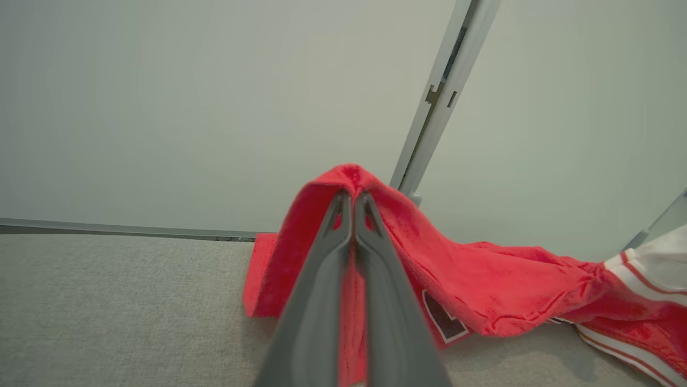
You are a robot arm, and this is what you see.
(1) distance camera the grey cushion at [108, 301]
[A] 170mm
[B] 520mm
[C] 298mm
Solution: A
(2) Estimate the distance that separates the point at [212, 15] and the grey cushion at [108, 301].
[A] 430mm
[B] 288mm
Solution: A
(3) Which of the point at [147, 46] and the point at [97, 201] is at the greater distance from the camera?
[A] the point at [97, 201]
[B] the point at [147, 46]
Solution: A
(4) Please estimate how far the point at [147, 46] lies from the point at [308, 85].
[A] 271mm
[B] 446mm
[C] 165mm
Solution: A
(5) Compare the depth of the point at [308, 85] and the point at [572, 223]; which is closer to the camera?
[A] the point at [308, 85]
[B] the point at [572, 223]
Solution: A
